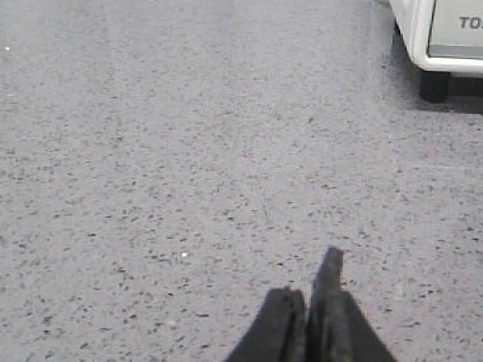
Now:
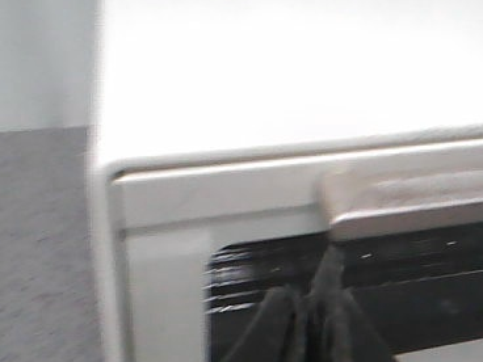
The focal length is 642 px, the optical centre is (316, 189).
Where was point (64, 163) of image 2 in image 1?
out of view
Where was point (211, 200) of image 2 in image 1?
out of view
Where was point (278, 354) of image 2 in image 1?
on the gripper
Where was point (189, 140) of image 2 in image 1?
out of view
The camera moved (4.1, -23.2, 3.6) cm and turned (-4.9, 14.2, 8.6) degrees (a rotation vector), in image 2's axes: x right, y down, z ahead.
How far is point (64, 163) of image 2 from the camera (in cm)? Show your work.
Match in image 1: out of view, so can't triangulate
Estimated depth ≈ 59.0 cm
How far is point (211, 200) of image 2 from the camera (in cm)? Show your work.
Match in image 1: out of view, so can't triangulate
Estimated depth ≈ 24.1 cm
